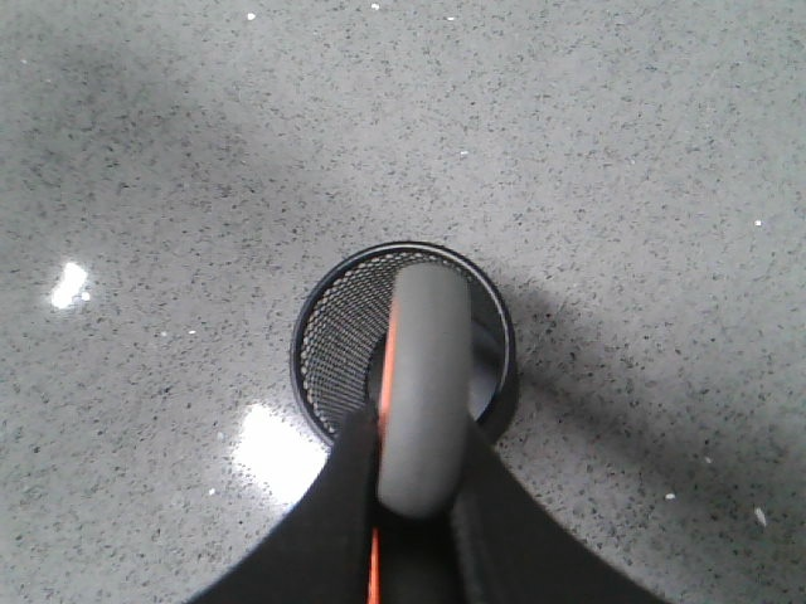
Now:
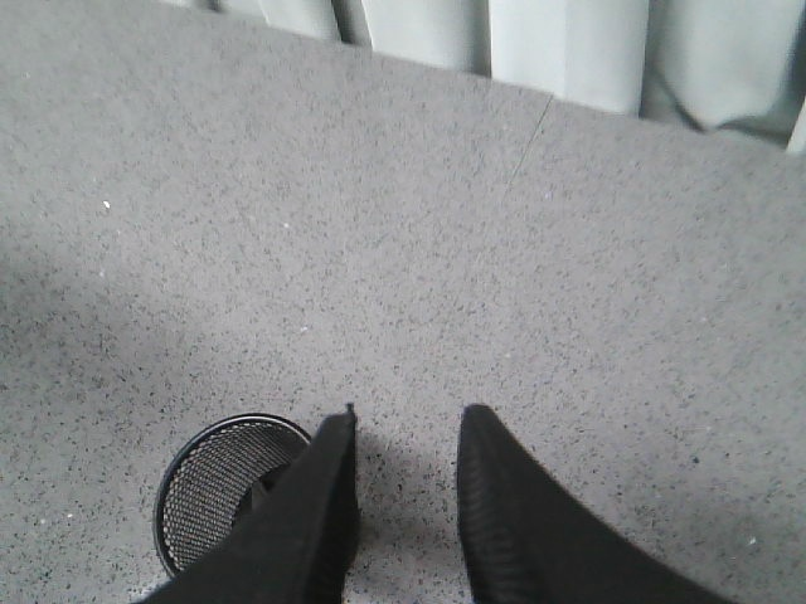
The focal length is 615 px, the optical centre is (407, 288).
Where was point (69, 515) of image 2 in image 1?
[192, 331]
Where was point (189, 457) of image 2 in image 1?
[332, 287]
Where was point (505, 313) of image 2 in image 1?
[742, 155]
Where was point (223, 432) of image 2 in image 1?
[374, 261]
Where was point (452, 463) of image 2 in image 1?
[645, 338]
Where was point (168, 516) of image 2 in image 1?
[306, 354]
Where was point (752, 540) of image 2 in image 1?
out of view
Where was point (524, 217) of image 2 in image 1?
[786, 24]
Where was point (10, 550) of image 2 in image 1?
[130, 359]
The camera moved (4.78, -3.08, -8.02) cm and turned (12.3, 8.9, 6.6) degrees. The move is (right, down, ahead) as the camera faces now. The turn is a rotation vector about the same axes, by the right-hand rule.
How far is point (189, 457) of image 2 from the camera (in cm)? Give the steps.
In image 1: (332, 287)
Lens distortion: small
Without the rotation = (332, 287) rotated by (-12.3, -8.9, -6.6) degrees = (237, 438)
Disparity in x = 237 - 189 = 48 px
Pixels from centre = 237 - 407 = -170 px
Depth = (focal length * move right - pixels from centre * move ahead) / disparity = (615 * 4.78 - (-170) * (-8.02)) / 48 = (2939.7 - 1363.4) / 48 = 1576.3 / 48 = 32.8 cm
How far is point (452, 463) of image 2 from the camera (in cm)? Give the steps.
In image 1: (645, 338)
Lens distortion: small
Without the rotation = (645, 338) rotated by (-12.3, -8.9, -6.6) degrees = (559, 447)
Disparity in x = 559 - 452 = 107 px
Pixels from centre = 559 - 407 = 152 px
Depth = (focal length * move right - pixels from centre * move ahead) / disparity = (615 * 4.78 - 152 * (-8.02)) / 107 = (2939.7 - (-1219.04)) / 107 = 4158.74 / 107 = 38.9 cm
